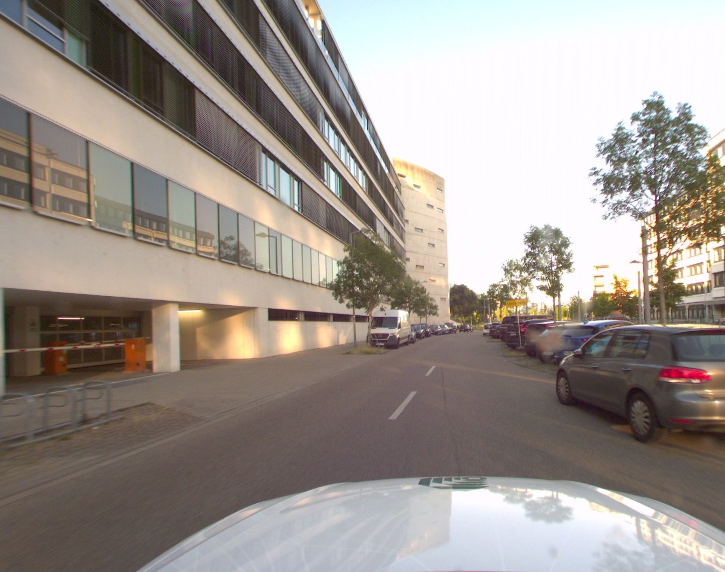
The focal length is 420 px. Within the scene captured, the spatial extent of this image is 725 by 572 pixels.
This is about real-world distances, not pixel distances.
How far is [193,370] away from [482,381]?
10.2 metres

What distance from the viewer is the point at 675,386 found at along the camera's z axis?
4074mm

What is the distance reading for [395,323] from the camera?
27873mm

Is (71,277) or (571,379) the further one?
(71,277)

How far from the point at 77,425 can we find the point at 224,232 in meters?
11.6

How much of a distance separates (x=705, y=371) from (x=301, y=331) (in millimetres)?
22368

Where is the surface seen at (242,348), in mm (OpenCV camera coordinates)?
(-5254, 2878, 20496)

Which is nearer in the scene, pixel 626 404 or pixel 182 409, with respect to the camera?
pixel 626 404

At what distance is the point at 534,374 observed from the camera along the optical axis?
11.4 metres

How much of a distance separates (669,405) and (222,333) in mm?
19337

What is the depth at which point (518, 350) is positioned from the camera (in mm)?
19067

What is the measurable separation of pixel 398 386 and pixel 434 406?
2918 millimetres

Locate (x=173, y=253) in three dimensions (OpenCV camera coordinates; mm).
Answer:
(-5933, -989, 15284)

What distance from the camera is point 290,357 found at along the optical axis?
2104 centimetres

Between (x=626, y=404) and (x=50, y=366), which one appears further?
(x=50, y=366)

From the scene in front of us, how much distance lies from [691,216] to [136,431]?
1164 centimetres

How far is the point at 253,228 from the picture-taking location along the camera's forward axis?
20360 mm

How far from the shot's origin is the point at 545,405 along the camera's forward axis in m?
6.90

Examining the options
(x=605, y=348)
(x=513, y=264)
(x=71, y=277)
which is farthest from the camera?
(x=513, y=264)

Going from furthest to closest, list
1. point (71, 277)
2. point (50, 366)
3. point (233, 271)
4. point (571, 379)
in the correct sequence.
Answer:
point (233, 271), point (50, 366), point (71, 277), point (571, 379)

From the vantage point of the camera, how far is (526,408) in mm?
6824

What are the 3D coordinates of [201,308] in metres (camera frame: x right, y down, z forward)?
(-6.78, 1.06, 20.05)

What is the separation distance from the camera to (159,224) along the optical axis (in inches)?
587
